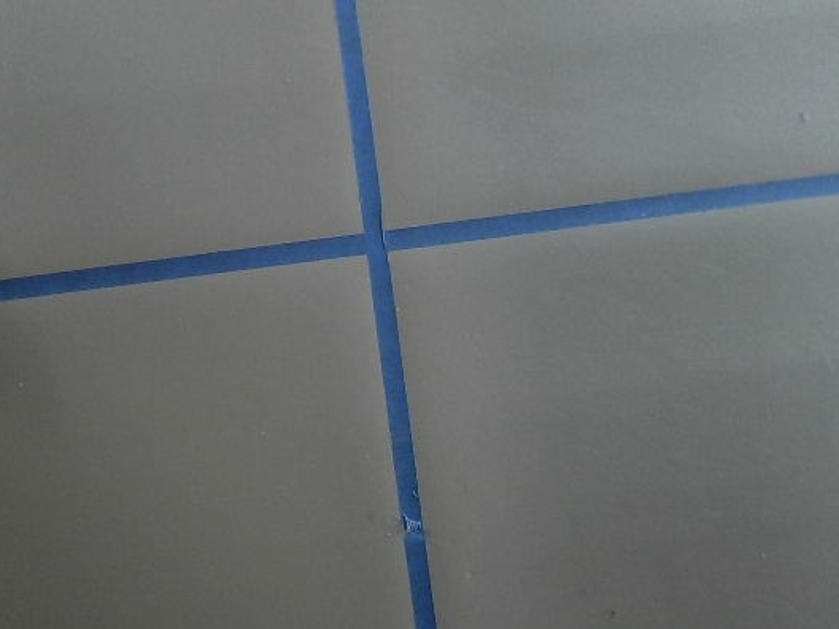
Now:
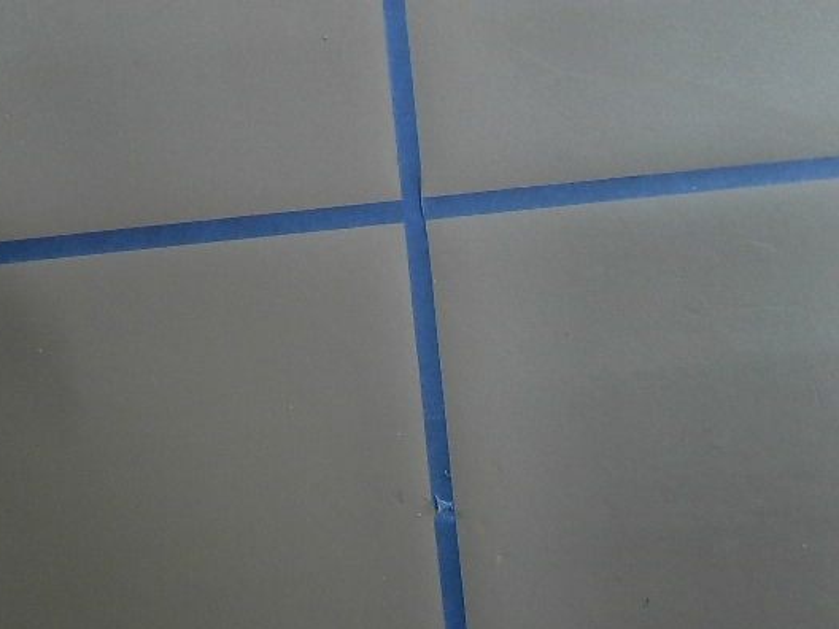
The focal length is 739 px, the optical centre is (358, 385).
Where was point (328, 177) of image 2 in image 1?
[293, 213]
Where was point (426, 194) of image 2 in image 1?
[387, 227]
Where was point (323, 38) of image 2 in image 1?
[285, 82]
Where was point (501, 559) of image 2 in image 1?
[469, 576]
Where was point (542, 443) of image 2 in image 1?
[506, 463]
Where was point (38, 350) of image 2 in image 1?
[20, 385]
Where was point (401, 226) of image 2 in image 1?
[364, 258]
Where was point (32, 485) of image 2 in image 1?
[16, 514]
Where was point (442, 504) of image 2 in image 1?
[411, 523]
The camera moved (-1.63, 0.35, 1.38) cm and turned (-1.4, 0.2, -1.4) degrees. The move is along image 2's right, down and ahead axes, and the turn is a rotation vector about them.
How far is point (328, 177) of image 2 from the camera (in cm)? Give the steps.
Same point in image 1: (293, 213)
Lens distortion: small
Without the rotation = (293, 213) rotated by (1.4, -0.2, 1.4) degrees = (294, 192)
Shift in x = 294 − 328 = -34 px
Pixels from centre = 294 − 358 = -64 px
Depth = (focal length × move right − pixels from centre × move ahead) ÷ shift = (739 × (-1.63) − (-64) × 1.38) ÷ (-34) = (-1204.57 − (-88.32)) ÷ (-34) = -1116.25 ÷ (-34) = 32.8 cm
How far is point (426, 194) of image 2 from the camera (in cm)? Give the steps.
Same point in image 1: (387, 227)
Lens distortion: small
Without the rotation = (387, 227) rotated by (1.4, -0.2, 1.4) degrees = (389, 209)
Shift in x = 389 − 426 = -37 px
Pixels from centre = 389 − 358 = 31 px
Depth = (focal length × move right − pixels from centre × move ahead) ÷ shift = (739 × (-1.63) − 31 × 1.38) ÷ (-37) = (-1204.57 − 42.78) ÷ (-37) = -1247.35 ÷ (-37) = 33.7 cm
